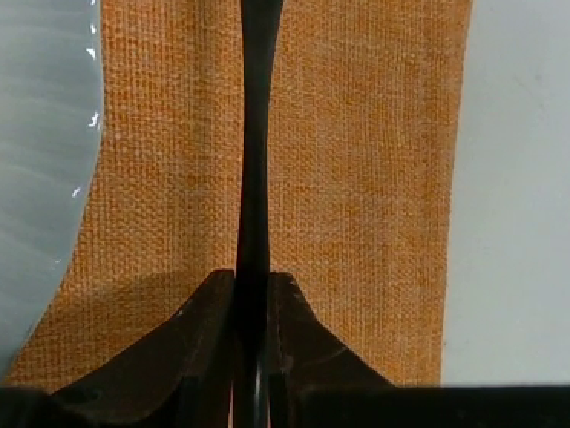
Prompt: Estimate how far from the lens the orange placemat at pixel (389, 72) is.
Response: Looks like 19.6 centimeters.

